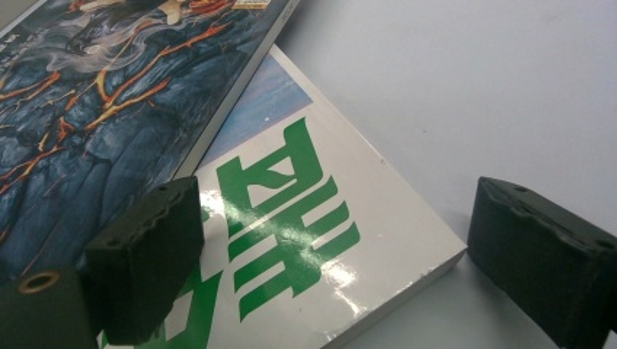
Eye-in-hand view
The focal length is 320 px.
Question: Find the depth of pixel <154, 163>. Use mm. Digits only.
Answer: 110

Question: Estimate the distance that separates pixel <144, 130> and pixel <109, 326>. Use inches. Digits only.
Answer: 3.1

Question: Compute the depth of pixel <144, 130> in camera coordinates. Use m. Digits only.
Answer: 0.121

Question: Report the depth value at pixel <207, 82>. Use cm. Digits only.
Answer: 12.9

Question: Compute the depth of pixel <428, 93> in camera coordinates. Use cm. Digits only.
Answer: 13.4

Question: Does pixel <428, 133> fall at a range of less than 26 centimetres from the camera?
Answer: yes

